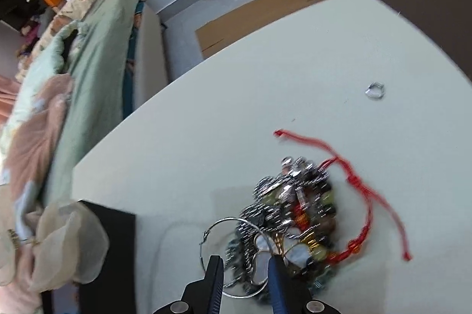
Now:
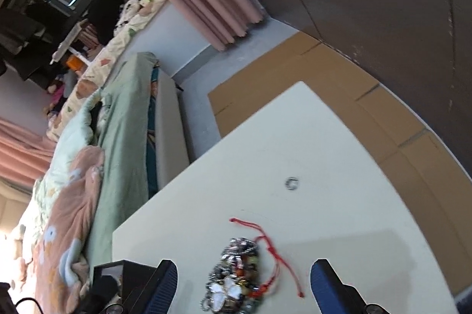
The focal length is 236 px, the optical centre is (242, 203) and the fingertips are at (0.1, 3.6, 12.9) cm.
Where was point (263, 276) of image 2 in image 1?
[343, 226]
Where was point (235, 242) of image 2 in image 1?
[291, 163]
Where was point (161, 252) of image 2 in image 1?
[143, 190]
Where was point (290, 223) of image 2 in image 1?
[381, 142]
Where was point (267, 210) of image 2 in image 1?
[337, 123]
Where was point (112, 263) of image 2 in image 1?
[69, 208]
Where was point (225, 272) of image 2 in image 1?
[273, 216]
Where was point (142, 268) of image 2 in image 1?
[112, 214]
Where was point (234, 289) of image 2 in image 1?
[299, 248]
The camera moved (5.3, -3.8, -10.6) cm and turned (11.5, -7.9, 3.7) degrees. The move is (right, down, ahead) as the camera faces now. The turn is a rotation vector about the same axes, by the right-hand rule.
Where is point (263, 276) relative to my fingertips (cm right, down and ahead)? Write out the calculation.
Match in image 1: (343, 226)
Lens distortion: small
Corrected for the turn = (343, 226) rotated by (-11.5, 7.9, -3.7) degrees = (392, 271)
Disparity in x = 392 − 263 = 129 px
Pixels from centre = 392 − 242 = 150 px
Depth = (focal length × move right − pixels from centre × move ahead) ÷ disparity = (236 × 5.3 − 150 × (-10.6)) ÷ 129 = (1250.8 − (-1590)) ÷ 129 = 2840.8 ÷ 129 = 22.0 cm
Right of the camera ≈ 2.0 cm
Down from the camera ≈ 7.1 cm
Offset = (right, down, depth) − fingertips = (2.0, 7.1, 22.0) − (0.1, 3.6, 12.9) = (1.9, 3.5, 9.1) cm
Between the fingers? no
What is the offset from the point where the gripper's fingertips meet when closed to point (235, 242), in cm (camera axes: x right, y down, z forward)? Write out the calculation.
Match in image 1: (291, 163)
Lens distortion: small
Corrected for the turn = (291, 163) rotated by (-11.5, 7.9, -3.7) degrees = (324, 206)
Disparity in x = 324 − 235 = 89 px
Pixels from centre = 324 − 242 = 82 px
Depth = (focal length × move right − pixels from centre × move ahead) ÷ disparity = (236 × 5.3 − 82 × (-10.6)) ÷ 89 = (1250.8 − (-869.2)) ÷ 89 = 2120 ÷ 89 = 23.8 cm
Right of the camera = (x − centre x) × depth ÷ focal length = (235 − 242) × 23.8 ÷ 236 = -0.7 cm
Down from the camera = (y − centre y) × depth ÷ focal length = (242 − 203) × 23.8 ÷ 236 = 3.9 cm
Offset = (right, down, depth) − fingertips = (-0.7, 3.9, 23.8) − (0.1, 3.6, 12.9) = (-0.8, 0.3, 10.9) cm
Between the fingers? no
